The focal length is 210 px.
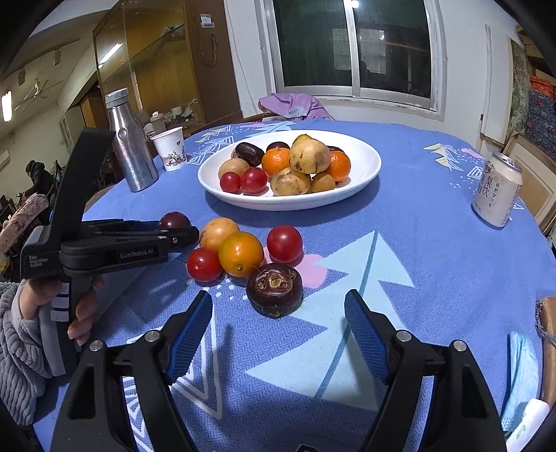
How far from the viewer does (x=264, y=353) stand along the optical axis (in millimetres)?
132

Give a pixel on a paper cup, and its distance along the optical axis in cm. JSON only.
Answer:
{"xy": [172, 148], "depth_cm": 37.9}

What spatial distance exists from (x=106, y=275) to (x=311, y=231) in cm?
25.3

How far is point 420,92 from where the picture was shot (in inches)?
36.54

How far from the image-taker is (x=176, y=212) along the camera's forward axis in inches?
8.35

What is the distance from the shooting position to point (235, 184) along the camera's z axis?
0.834 ft

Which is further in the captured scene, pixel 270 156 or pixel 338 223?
pixel 270 156

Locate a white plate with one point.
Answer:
[365,174]

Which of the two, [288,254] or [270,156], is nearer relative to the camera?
[288,254]

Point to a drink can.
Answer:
(497,190)

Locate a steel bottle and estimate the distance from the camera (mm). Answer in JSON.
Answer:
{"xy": [130, 146], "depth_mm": 311}

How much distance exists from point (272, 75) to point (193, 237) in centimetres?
151.0

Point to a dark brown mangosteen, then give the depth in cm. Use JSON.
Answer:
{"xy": [275, 290], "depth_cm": 14.6}

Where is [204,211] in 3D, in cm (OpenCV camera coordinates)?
(-9.8, -3.3, 26.7)

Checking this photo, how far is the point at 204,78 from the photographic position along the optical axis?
0.950 metres

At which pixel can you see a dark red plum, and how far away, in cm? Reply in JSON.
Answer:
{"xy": [174, 220], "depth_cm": 20.3}

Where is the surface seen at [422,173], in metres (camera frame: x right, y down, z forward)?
(0.236, -0.105, 0.284)

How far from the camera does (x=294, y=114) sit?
100.5 cm

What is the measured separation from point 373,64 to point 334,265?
147.4 centimetres

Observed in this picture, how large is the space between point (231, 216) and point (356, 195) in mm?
155

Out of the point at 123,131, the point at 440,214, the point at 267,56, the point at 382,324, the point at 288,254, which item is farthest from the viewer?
the point at 267,56

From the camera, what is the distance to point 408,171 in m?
0.291

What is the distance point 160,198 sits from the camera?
1.052ft
